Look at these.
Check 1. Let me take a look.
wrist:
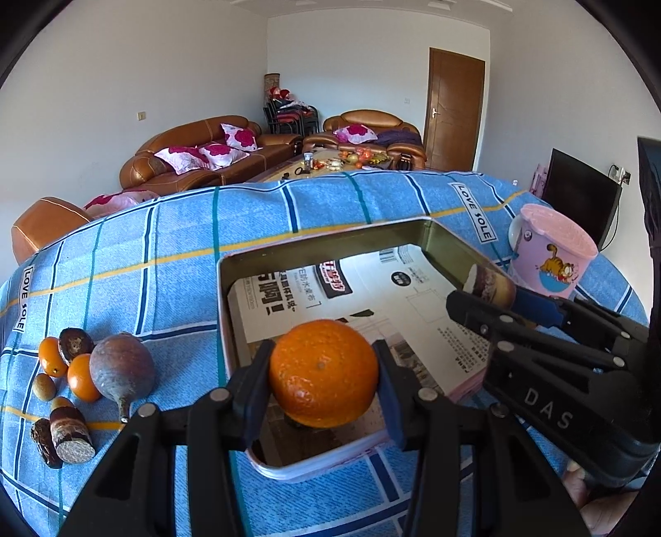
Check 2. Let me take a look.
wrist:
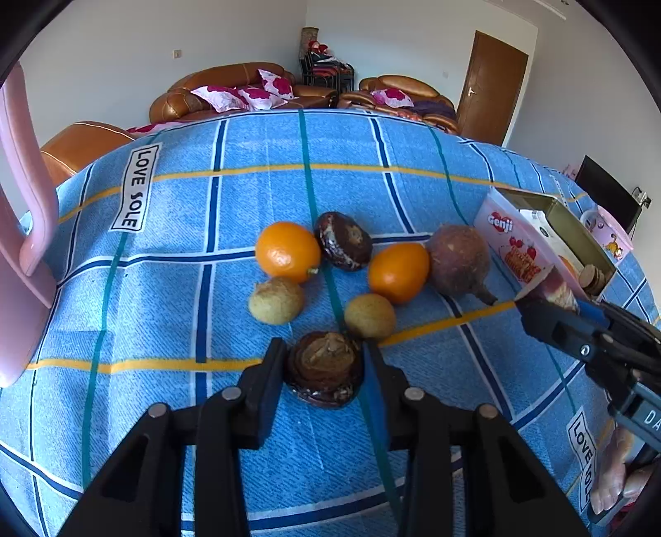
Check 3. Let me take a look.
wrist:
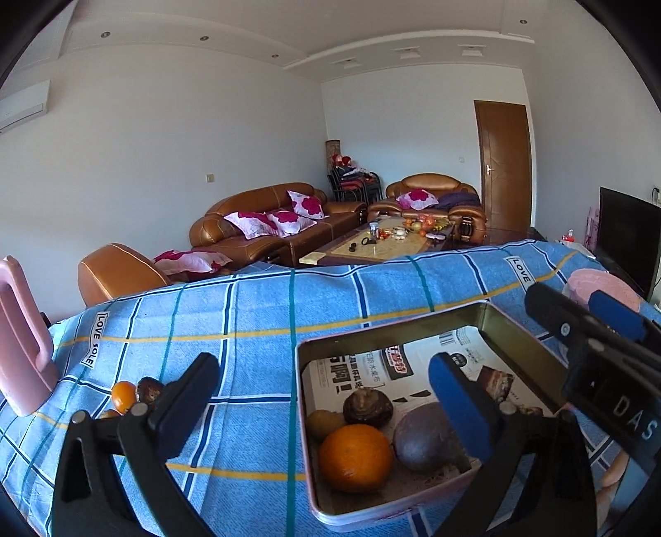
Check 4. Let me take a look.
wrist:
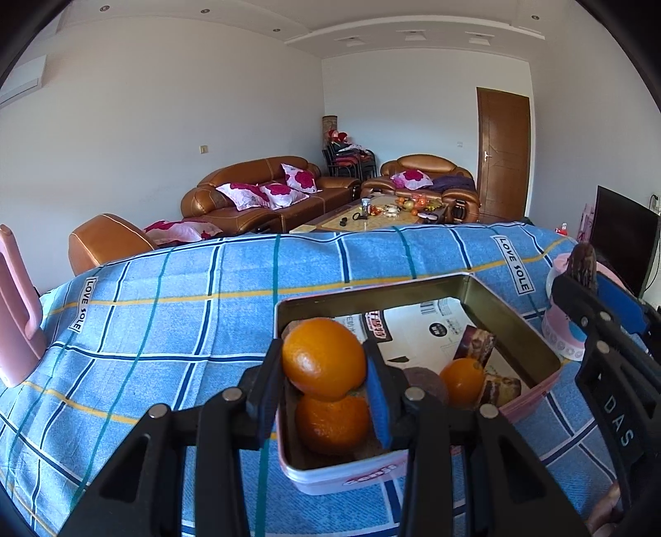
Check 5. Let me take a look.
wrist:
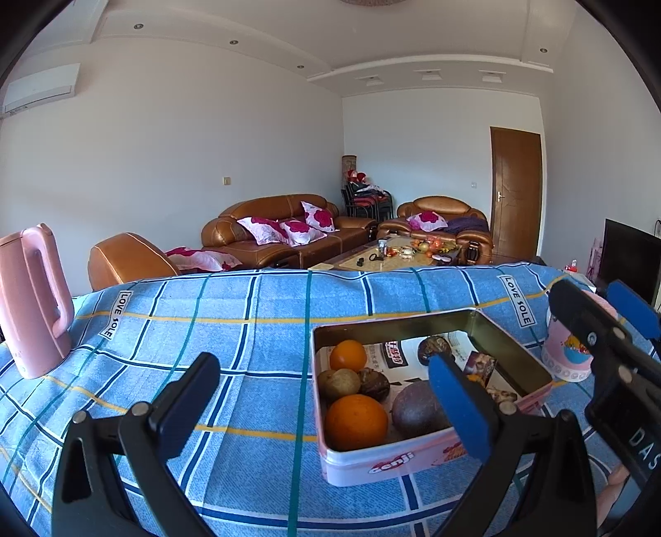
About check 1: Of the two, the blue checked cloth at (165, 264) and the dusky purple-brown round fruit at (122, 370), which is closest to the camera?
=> the dusky purple-brown round fruit
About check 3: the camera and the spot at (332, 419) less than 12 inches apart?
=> yes
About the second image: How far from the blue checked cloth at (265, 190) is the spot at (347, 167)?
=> 3.1 inches
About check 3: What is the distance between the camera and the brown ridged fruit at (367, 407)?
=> 6.4 inches
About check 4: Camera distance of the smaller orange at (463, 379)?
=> 5.4 inches
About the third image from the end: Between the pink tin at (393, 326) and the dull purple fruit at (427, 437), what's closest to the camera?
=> the dull purple fruit
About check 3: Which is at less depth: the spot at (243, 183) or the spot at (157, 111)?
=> the spot at (157, 111)
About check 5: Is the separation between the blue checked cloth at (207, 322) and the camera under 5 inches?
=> no
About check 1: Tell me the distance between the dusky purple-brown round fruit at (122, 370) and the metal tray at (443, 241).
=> 10.9 inches
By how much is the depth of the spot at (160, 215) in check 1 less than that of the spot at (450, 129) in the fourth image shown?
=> 109.3 inches
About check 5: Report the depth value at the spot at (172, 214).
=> 79.6 inches
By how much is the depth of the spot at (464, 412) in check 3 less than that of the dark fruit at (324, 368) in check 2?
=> 1.1 inches
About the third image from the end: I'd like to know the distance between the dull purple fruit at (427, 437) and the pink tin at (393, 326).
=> 4.6 inches
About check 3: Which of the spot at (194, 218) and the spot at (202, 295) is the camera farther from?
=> the spot at (194, 218)
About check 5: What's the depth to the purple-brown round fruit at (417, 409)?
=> 5.8 inches
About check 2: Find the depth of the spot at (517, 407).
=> 4.0 inches
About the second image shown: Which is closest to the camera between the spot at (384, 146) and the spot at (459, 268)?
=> the spot at (459, 268)
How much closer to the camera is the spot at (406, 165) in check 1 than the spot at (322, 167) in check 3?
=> 49.9 inches
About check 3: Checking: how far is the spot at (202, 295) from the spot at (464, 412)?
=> 12.0 inches
